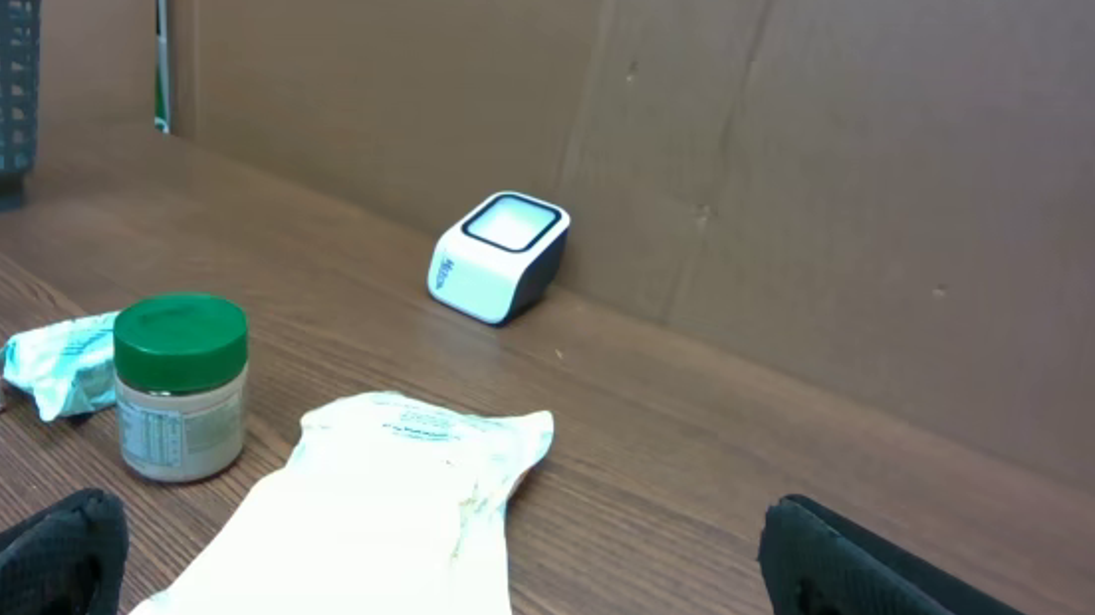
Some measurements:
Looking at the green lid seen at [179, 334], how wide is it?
62 mm.

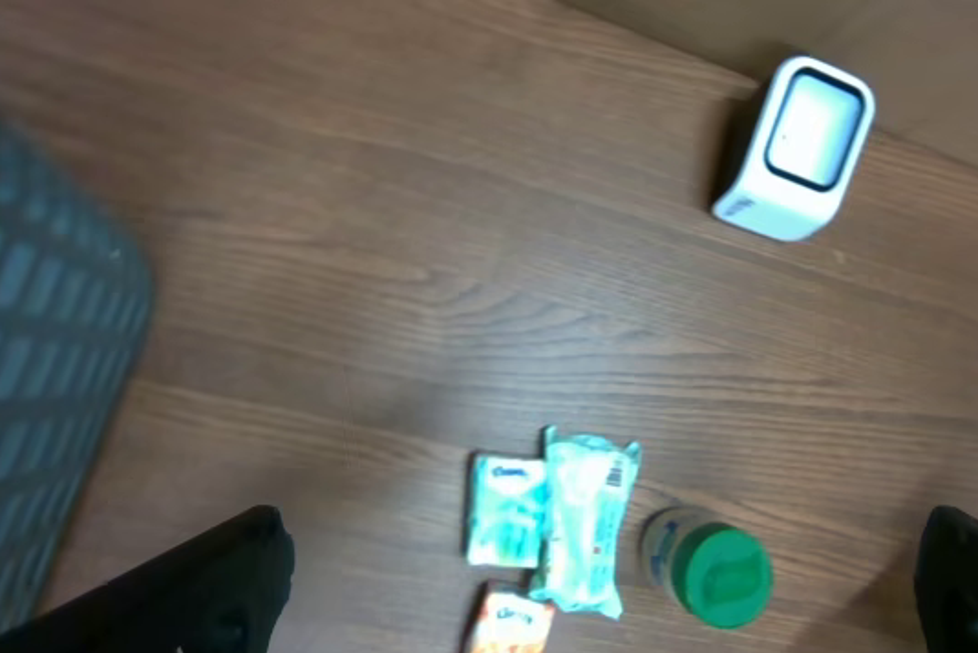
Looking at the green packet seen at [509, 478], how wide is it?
53 mm.

